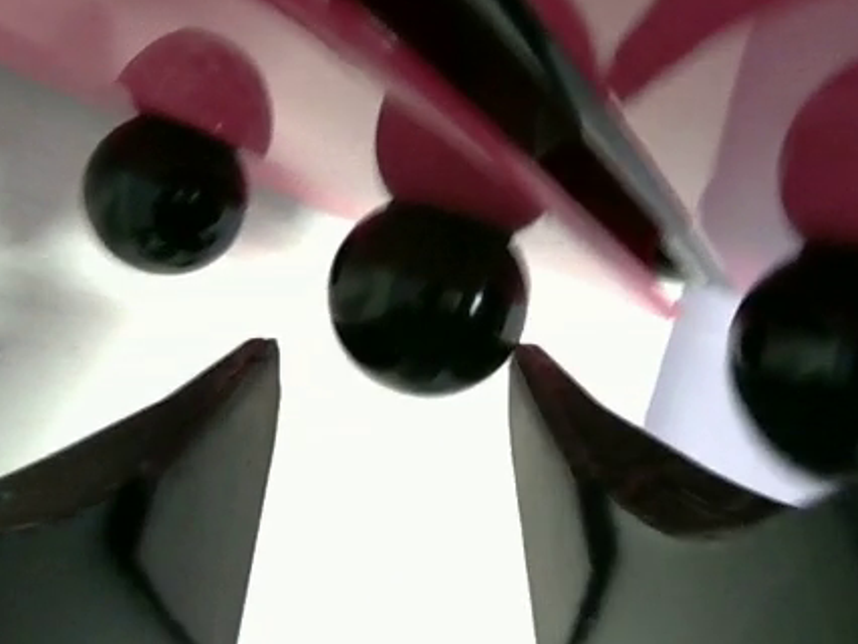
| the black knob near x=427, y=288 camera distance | 11 cm. |
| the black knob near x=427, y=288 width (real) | 3 cm. |
